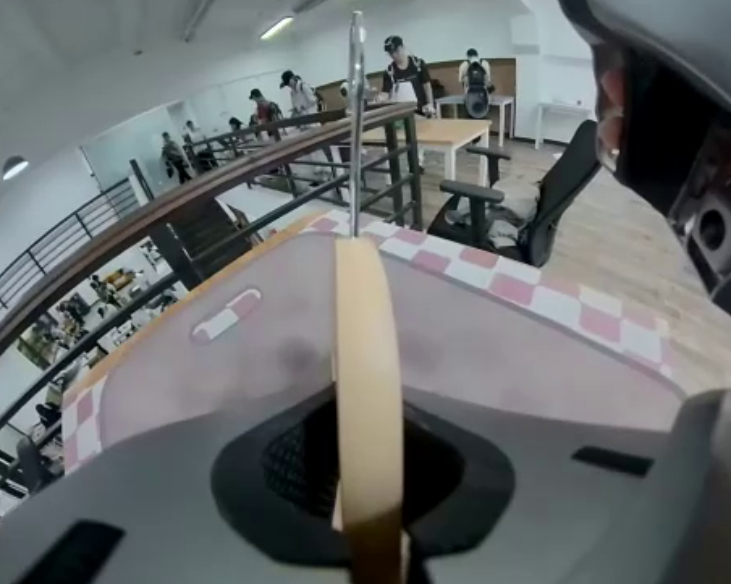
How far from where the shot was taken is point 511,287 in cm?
47.6

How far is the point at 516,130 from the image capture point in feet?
11.27

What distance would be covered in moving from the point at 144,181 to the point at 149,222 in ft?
19.66

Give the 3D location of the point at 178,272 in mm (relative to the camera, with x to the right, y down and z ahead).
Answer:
(-596, -50, 658)

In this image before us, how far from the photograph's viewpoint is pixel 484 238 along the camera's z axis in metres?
1.03

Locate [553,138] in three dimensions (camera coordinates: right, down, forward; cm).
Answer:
(334.4, -255.0, 320.6)

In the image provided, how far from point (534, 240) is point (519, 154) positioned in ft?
10.77

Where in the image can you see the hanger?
(366, 321)

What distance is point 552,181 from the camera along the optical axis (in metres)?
0.91

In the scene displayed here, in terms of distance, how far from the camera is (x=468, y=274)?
526mm

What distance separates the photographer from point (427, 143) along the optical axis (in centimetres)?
141.6

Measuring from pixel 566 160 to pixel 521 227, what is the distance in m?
0.37

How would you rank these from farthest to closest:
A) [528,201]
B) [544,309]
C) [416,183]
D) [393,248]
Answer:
[416,183] → [528,201] → [393,248] → [544,309]

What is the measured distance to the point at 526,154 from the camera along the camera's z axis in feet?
9.97

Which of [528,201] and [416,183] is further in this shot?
[416,183]

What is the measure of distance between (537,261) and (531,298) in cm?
70.5

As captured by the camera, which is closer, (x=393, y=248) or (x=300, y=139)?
(x=393, y=248)

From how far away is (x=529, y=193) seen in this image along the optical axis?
966mm
